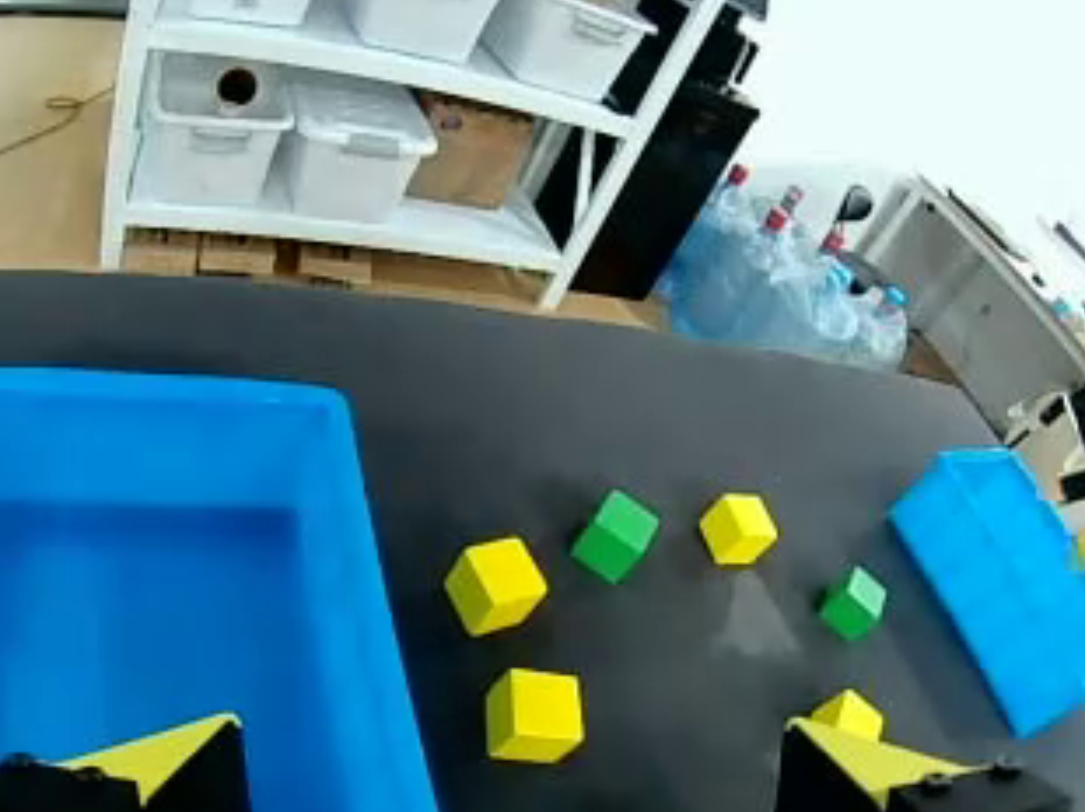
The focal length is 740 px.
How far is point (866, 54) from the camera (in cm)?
208.9
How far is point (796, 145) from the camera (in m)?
2.35
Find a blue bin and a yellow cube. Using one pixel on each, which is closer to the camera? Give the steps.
Blue bin: pixel (1030, 610), depth ≈ 42.4 cm
Yellow cube: pixel (533, 715), depth ≈ 27.9 cm
Compare the depths: 27.9 < 42.4
Answer: yellow cube
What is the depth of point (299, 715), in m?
0.27
